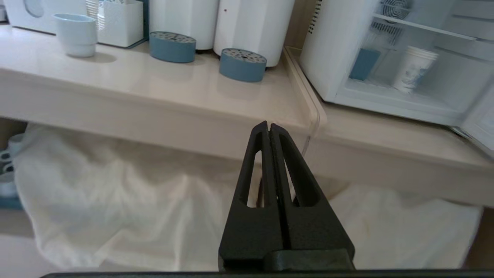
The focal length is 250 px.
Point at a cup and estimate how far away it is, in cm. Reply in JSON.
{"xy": [76, 25], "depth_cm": 50.2}
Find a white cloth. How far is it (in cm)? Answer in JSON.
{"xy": [127, 200], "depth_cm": 71.0}
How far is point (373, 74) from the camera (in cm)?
72.6
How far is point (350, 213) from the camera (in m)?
0.717
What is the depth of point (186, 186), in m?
0.700
